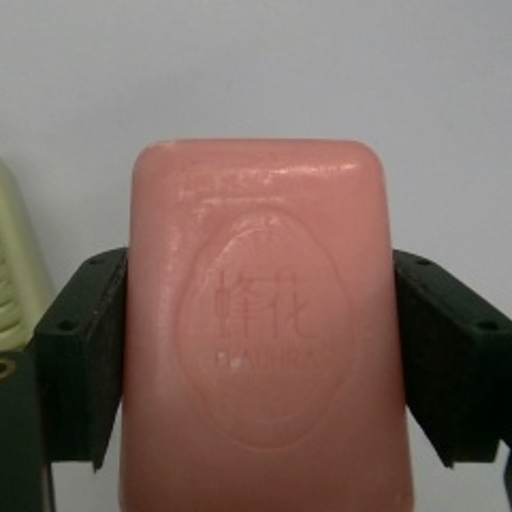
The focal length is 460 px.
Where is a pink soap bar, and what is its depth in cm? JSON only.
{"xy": [265, 408], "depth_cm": 7.8}
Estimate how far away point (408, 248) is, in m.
0.209
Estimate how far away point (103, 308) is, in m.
0.075
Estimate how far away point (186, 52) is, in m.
0.251
